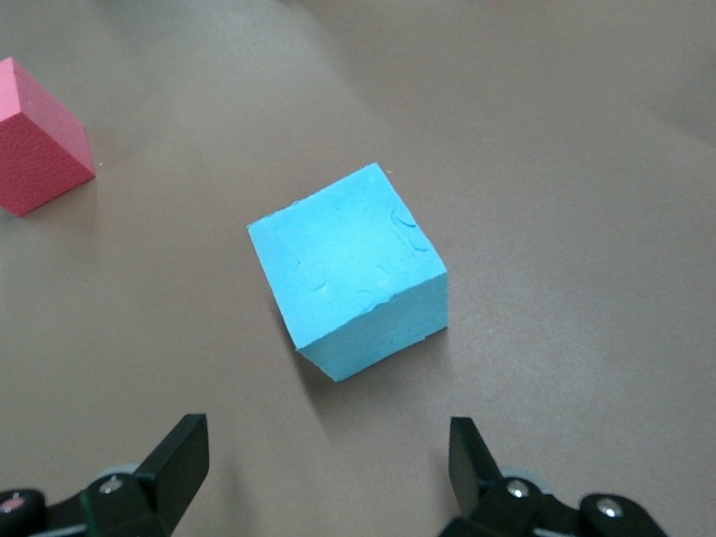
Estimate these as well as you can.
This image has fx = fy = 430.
The distance from the gripper fingertips to the block seen at (356, 276) is what (centimeters)? Round it. Digits only.
6
